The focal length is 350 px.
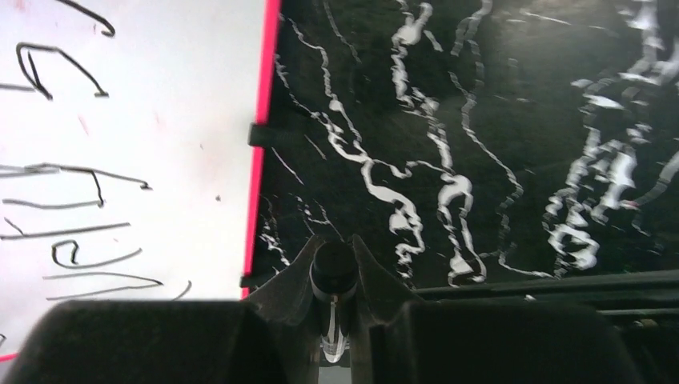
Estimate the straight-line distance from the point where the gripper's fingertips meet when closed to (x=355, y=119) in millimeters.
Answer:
87

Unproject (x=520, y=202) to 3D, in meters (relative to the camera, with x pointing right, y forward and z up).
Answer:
(0.113, 0.218, -0.004)

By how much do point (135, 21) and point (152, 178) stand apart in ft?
0.279

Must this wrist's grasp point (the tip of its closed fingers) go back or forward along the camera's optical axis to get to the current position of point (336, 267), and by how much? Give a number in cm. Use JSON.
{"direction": "back", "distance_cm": 5.3}

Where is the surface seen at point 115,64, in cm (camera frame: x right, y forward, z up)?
(-9.4, 14.3, 5.5)

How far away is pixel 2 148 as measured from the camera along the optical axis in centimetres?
15.3

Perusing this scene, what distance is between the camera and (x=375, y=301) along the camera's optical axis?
78mm

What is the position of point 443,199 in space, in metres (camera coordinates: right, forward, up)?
(0.069, 0.230, -0.003)

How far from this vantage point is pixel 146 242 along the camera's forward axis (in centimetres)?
22.5

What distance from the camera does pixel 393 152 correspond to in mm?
215

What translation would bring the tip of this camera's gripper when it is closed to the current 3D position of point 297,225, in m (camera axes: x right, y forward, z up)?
(-0.026, 0.130, -0.006)

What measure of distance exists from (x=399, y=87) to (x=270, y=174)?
0.370ft

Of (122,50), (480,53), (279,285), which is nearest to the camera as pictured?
(279,285)

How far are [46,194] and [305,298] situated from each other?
173 millimetres

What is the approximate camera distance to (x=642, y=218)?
205mm

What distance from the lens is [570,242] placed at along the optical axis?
22.8cm

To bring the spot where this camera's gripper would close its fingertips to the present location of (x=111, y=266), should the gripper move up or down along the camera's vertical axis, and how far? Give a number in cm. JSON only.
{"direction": "down", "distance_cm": 3.0}

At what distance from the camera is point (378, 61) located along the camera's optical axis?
182 mm

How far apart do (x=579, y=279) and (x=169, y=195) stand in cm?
28.3

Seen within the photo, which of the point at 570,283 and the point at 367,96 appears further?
the point at 570,283

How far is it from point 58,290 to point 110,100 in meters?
0.156

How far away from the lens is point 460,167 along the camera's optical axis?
0.212 m

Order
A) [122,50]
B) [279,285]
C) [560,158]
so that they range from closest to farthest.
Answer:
[279,285]
[122,50]
[560,158]

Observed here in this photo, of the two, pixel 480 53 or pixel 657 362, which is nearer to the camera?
pixel 480 53

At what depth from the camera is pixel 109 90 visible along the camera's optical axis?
0.150 metres

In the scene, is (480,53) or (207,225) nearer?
(480,53)

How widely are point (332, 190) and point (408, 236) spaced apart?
0.219 feet
